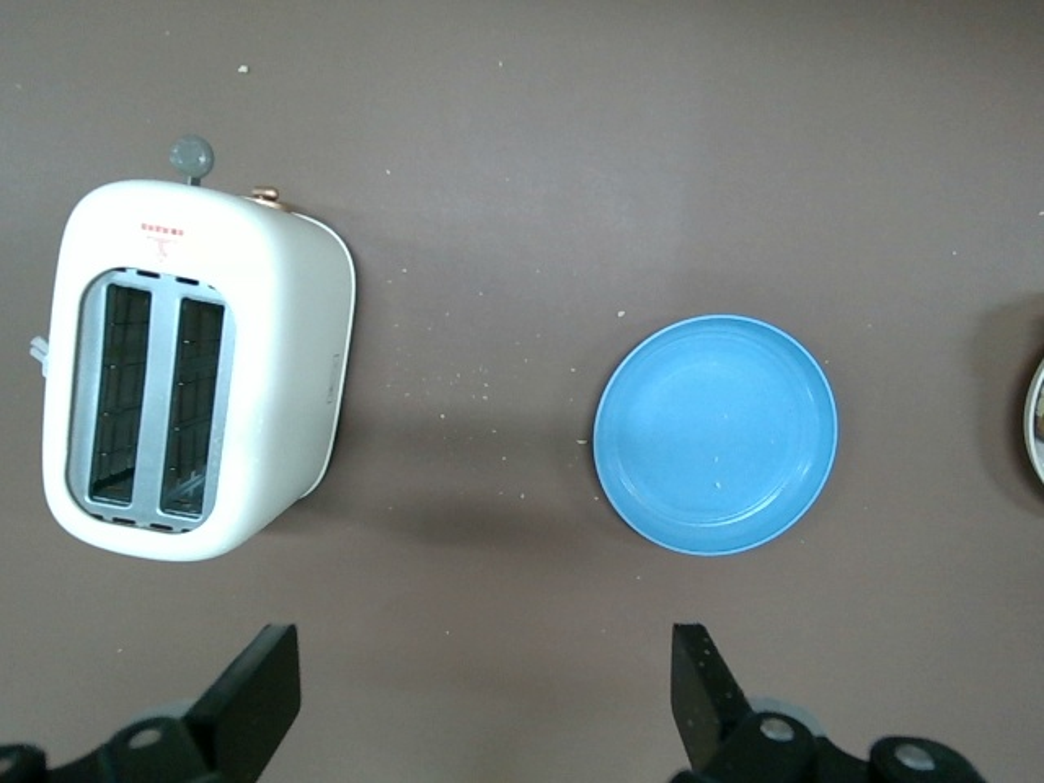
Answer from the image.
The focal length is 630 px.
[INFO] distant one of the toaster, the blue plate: the blue plate
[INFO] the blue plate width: 0.198 m
